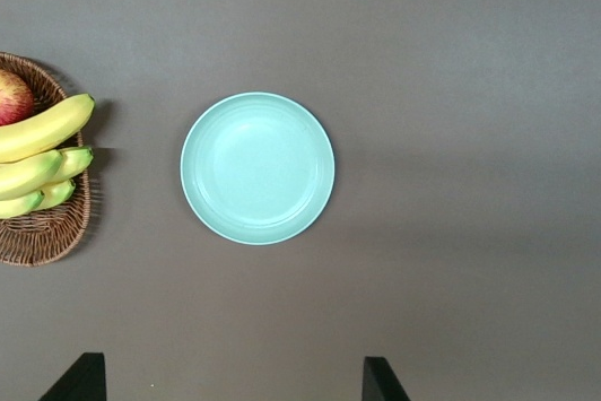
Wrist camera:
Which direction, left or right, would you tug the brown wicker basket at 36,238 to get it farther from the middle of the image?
left
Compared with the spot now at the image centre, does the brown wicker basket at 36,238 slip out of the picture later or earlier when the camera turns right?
earlier
